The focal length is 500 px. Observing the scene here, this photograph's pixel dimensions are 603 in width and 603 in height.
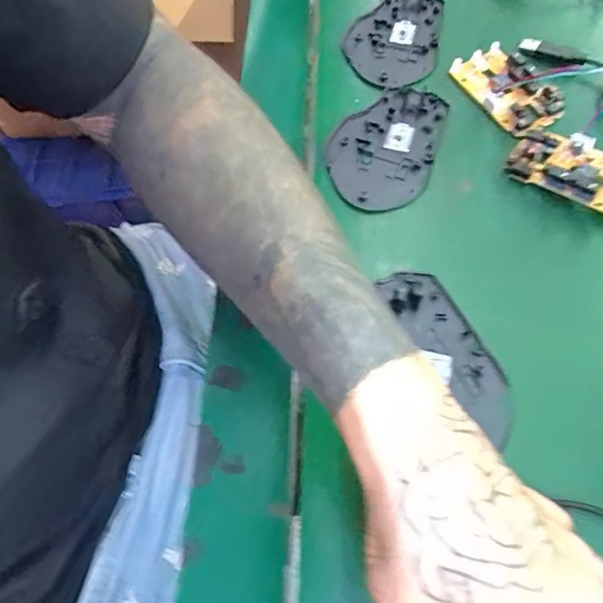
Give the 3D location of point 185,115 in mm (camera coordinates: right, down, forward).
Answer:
(-53, -85, 223)

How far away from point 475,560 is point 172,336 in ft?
0.932

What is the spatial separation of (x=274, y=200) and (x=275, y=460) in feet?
0.450

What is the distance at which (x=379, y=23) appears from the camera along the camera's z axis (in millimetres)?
394

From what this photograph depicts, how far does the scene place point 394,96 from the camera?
14.33 inches

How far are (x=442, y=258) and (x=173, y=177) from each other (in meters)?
0.189

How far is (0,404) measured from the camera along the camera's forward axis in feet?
0.847

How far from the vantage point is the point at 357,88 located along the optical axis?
375 mm

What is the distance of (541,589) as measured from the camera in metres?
0.174

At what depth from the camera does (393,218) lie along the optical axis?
329mm

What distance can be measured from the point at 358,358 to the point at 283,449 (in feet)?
0.347

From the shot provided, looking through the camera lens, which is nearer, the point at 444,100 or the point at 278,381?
the point at 278,381

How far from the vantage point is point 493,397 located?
27.5 cm

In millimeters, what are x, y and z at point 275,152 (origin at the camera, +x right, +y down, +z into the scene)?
(-12, -70, 231)

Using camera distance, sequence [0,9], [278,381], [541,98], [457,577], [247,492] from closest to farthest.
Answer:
1. [457,577]
2. [0,9]
3. [247,492]
4. [278,381]
5. [541,98]

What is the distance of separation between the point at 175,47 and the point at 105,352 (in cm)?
19.0

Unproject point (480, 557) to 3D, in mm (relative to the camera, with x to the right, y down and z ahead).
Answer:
(59, 85, 173)

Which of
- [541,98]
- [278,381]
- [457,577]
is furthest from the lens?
[541,98]

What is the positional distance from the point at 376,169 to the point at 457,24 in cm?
24.1

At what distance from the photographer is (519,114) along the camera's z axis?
0.348m

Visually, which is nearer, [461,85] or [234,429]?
[234,429]

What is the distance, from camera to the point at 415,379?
19.1 centimetres

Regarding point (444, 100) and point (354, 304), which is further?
point (444, 100)
